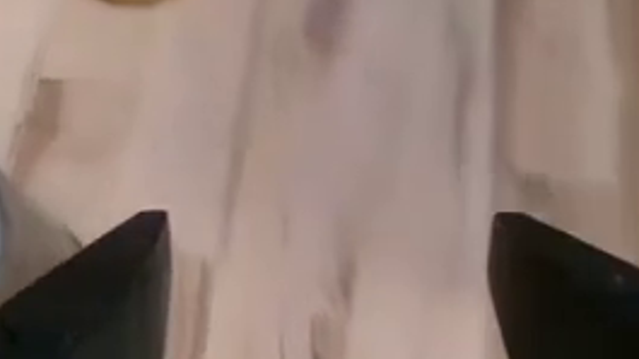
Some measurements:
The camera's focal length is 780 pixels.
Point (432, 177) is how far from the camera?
285 millimetres
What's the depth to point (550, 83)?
297 millimetres
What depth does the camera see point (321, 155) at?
289 millimetres
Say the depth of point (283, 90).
298 millimetres
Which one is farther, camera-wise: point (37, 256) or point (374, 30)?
Point (374, 30)
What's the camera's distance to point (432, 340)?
265 millimetres
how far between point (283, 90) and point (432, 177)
65 millimetres
